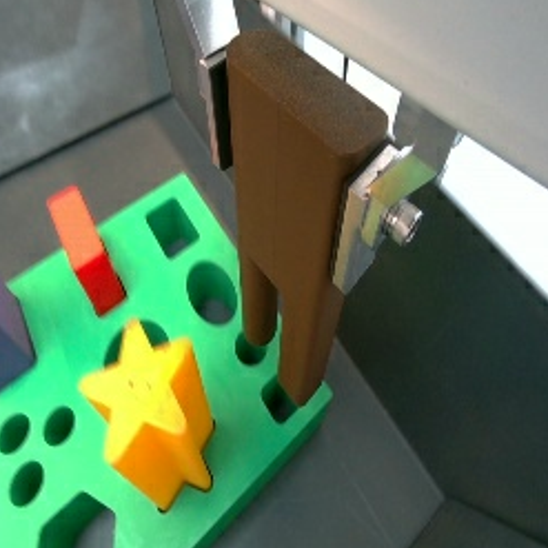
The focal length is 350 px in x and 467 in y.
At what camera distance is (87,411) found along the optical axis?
256mm

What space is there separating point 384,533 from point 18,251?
0.421 m

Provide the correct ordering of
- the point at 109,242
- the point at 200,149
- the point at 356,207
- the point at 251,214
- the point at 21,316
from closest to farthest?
the point at 356,207, the point at 251,214, the point at 21,316, the point at 109,242, the point at 200,149

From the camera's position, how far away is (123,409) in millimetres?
159

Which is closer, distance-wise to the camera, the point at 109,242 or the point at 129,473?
the point at 129,473

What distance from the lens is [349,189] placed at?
4.21 inches

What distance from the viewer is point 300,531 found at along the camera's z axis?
0.895 ft

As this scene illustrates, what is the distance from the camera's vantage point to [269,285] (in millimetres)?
200

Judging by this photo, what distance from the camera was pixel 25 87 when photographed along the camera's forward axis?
0.422 m

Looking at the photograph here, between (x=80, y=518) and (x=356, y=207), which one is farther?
(x=80, y=518)

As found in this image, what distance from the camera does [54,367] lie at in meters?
0.270

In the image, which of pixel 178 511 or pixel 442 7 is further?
pixel 178 511

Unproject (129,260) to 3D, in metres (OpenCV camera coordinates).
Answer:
(-0.132, -0.009, 0.316)

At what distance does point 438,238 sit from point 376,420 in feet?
0.457

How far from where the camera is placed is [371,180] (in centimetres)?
10.5

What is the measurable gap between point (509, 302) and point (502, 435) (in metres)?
0.074

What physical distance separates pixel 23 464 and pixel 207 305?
0.175 m

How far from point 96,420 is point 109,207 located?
0.715 feet

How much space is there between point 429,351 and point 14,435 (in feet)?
1.060

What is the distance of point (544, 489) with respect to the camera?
0.221 metres

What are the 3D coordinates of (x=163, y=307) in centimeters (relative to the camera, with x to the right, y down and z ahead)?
(-9.5, 2.1, 29.6)

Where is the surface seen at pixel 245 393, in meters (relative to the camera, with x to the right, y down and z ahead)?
(-0.022, 0.069, 0.267)

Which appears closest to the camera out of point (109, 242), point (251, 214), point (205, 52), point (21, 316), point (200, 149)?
point (205, 52)
